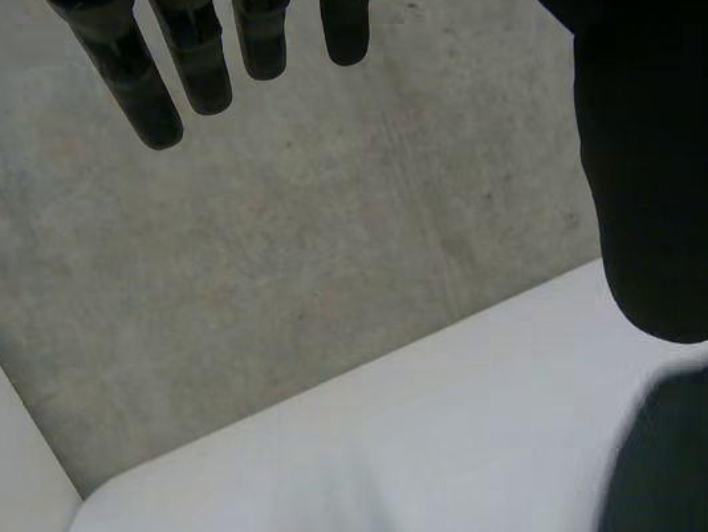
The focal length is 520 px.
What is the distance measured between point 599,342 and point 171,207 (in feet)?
1.728

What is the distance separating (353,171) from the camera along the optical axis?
0.686 metres

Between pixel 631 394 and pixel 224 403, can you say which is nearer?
pixel 631 394

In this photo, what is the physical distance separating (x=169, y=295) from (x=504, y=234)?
0.467 m

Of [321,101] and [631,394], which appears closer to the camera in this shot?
[631,394]

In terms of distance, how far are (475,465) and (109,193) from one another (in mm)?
513

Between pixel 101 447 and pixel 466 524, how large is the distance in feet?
1.684

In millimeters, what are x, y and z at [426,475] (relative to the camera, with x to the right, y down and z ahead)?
(65, 188, 467)

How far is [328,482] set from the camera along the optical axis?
51.2 cm

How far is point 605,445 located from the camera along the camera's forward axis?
0.419 m

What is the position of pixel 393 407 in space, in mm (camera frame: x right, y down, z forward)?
(45, 163, 599)

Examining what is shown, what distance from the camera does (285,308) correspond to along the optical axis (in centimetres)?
70.3

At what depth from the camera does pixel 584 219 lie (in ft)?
2.510

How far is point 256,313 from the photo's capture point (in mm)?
697

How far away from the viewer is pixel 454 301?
75.0 centimetres

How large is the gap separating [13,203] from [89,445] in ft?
1.055

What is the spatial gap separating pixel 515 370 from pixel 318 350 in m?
0.272

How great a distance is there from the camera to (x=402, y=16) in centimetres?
66.0

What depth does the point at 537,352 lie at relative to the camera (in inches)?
23.31

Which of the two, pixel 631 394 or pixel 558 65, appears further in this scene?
pixel 558 65

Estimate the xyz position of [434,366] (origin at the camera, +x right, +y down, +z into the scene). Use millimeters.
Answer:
(101, 127, 655)
